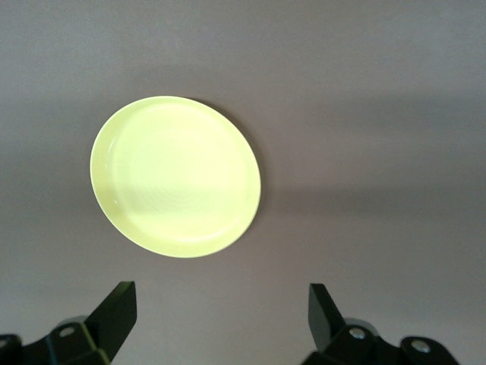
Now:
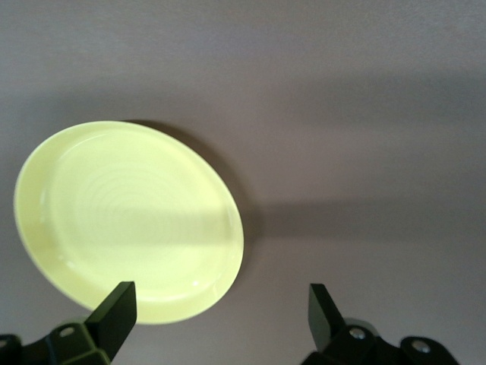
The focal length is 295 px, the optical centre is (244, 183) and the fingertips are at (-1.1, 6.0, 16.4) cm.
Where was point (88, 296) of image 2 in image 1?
[134, 235]
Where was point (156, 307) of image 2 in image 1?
[182, 246]
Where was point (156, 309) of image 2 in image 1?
[182, 247]
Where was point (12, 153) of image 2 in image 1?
[92, 115]
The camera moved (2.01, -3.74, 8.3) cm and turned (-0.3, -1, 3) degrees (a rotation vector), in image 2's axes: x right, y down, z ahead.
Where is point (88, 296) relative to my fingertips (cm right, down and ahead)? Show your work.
In image 1: (134, 235)
Lens distortion: small
Corrected for the turn = (134, 235) rotated by (0.3, 1, -3) degrees = (143, 239)
Parallax in y = 239 - 296 = -57 px
Pixels from centre = 239 - 183 = 56 px
Depth = (focal length * move down - pixels from centre * move ahead) / parallax = (295 * (-3.74) - 56 * 8.3) / (-57) = (-1103.3 - 464.8) / (-57) = -1568.1 / (-57) = 27.5 cm
Right of the camera ≈ -14.8 cm
Down from the camera ≈ 10.6 cm
From the fingertips = (right, down, depth) - fingertips = (-14.8, 10.6, 27.5) - (-1.1, 6.0, 16.4) = (-13.7, 4.6, 11.1) cm
Between the fingers? no
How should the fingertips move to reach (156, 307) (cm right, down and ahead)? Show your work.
In image 1: (182, 246)
Lens distortion: small
Corrected for the turn = (182, 246) rotated by (0.3, 1, -3) degrees = (191, 247)
Parallax in y = 247 - 307 = -60 px
Pixels from centre = 247 - 183 = 64 px
Depth = (focal length * move down - pixels from centre * move ahead) / parallax = (295 * (-3.74) - 64 * 8.3) / (-60) = (-1103.3 - 531.2) / (-60) = -1634.5 / (-60) = 27.2 cm
Right of the camera ≈ -8.3 cm
Down from the camera ≈ 11.5 cm
From the fingertips = (right, down, depth) - fingertips = (-8.3, 11.5, 27.2) - (-1.1, 6.0, 16.4) = (-7.2, 5.5, 10.8) cm
Between the fingers? no
